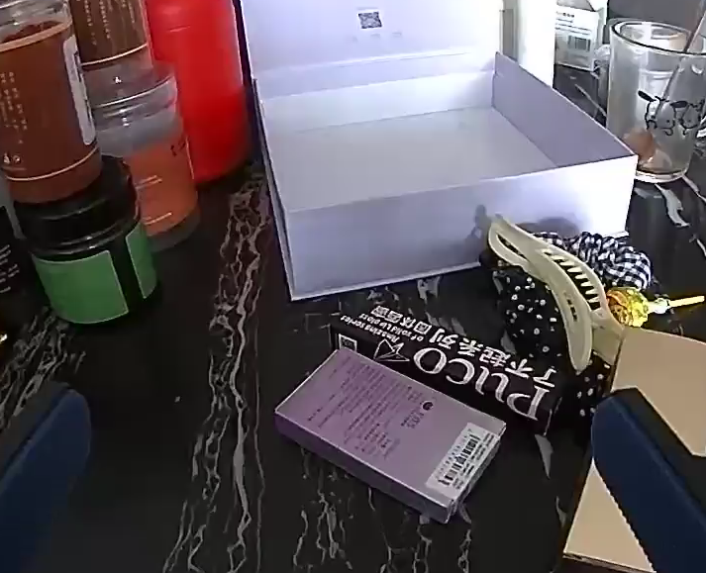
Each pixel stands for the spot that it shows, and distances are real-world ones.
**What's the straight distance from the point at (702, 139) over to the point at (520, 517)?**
42.2 cm

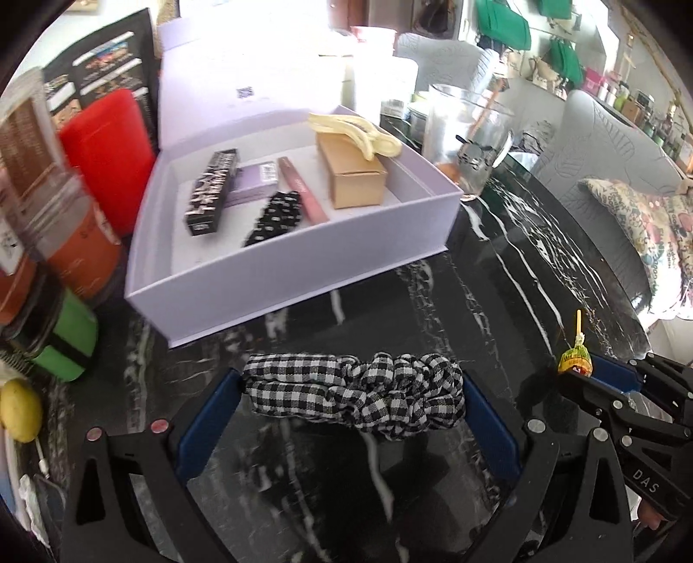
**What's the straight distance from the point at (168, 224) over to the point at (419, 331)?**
23.3 cm

